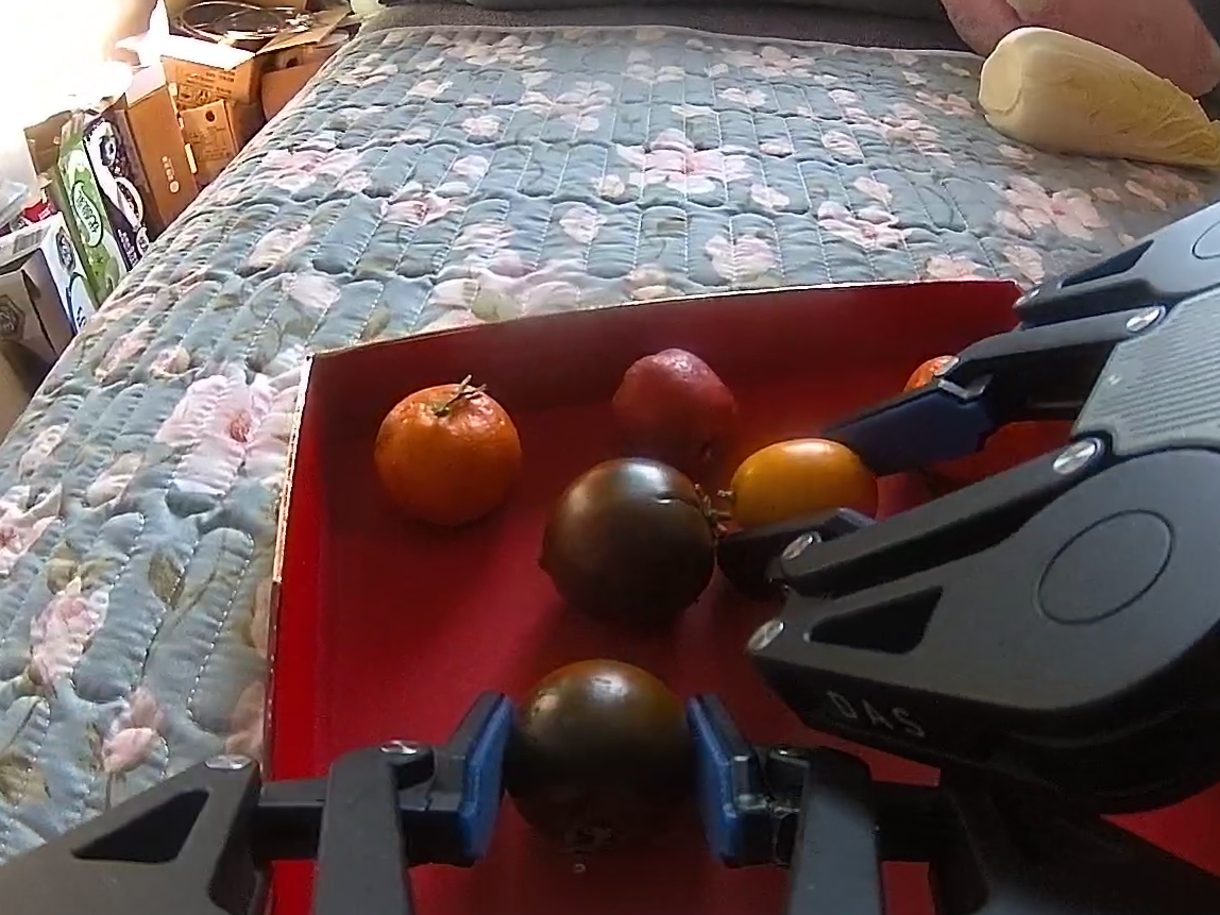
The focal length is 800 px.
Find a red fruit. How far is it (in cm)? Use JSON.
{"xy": [671, 394], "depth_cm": 20.9}
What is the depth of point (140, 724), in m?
0.168
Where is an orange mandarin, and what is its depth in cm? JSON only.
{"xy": [444, 450], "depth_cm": 19.7}
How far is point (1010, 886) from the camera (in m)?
0.064
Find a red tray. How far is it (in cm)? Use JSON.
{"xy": [407, 626], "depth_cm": 18.9}
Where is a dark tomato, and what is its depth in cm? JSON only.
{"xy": [603, 748], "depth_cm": 13.2}
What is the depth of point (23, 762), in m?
0.157
